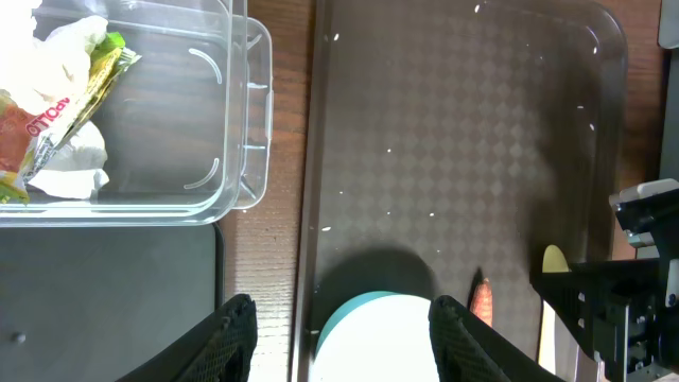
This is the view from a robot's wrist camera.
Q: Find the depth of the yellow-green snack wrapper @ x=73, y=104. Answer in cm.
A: 20.0
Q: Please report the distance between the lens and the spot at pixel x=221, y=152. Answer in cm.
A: 26.0
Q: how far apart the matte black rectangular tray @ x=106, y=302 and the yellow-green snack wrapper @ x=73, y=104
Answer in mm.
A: 137
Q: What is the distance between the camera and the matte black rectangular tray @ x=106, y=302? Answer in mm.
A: 242
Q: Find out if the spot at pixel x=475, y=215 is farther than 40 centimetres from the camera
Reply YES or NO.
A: NO.
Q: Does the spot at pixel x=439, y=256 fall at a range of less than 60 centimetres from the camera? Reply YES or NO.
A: YES.
